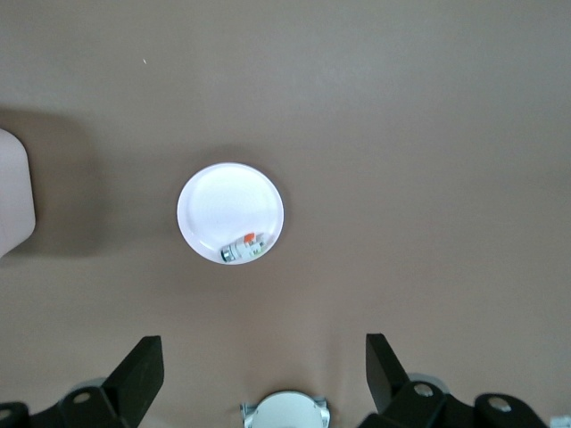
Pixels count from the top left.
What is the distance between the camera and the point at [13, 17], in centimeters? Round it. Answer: That's 51 cm.
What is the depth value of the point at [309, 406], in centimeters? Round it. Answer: 73 cm.
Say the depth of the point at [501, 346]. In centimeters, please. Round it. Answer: It's about 74 cm away.
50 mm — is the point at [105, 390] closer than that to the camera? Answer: No
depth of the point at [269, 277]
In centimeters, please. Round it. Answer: Estimated at 66 cm.
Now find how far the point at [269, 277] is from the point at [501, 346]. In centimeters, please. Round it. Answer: Best guess: 53 cm.
